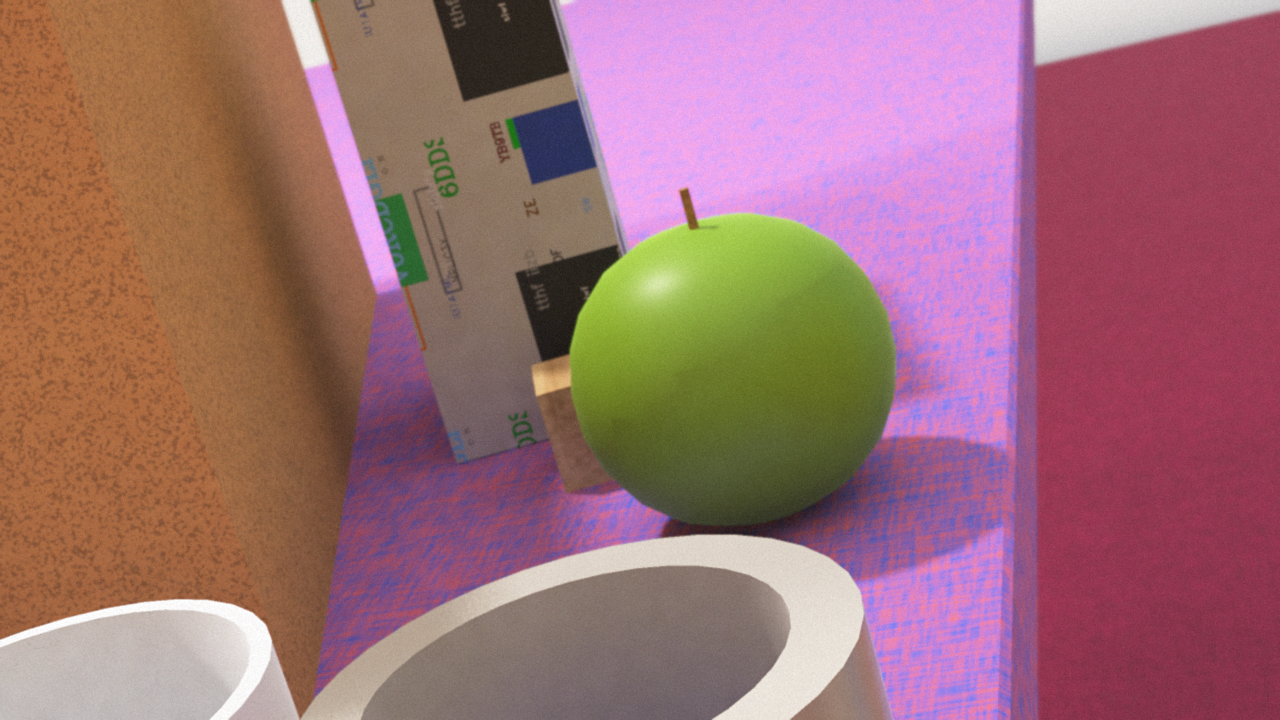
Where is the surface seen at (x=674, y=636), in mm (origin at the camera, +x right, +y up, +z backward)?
(6, -52, -386)

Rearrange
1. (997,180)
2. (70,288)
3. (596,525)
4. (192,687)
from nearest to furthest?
(192,687) < (70,288) < (596,525) < (997,180)

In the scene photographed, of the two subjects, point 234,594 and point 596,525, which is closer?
point 234,594

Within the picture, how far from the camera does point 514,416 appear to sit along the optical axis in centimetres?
61.4

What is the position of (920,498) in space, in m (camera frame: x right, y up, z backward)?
(0.068, -0.034, -0.502)

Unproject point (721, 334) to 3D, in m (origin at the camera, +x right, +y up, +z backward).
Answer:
(0.019, 0.006, -0.474)

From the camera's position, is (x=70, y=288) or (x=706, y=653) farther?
(x=70, y=288)

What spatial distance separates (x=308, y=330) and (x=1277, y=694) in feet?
5.108

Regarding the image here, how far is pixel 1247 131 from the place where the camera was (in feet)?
12.694

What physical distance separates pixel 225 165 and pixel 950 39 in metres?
0.543

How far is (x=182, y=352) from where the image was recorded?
453mm

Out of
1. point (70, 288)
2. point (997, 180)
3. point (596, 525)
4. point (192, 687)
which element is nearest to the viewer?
point (192, 687)

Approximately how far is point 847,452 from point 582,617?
121mm

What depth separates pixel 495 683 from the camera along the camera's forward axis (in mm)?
386

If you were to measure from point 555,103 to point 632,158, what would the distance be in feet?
1.259

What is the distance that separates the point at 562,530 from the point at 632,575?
0.163 m

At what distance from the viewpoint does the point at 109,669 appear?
0.326m

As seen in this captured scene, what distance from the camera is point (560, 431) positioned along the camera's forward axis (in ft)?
1.857

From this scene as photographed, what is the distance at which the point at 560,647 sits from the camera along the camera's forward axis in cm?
38.9

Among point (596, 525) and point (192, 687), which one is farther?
point (596, 525)

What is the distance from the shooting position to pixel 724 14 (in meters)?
1.311

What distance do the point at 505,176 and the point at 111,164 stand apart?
173mm

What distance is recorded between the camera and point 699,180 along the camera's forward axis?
0.889 metres
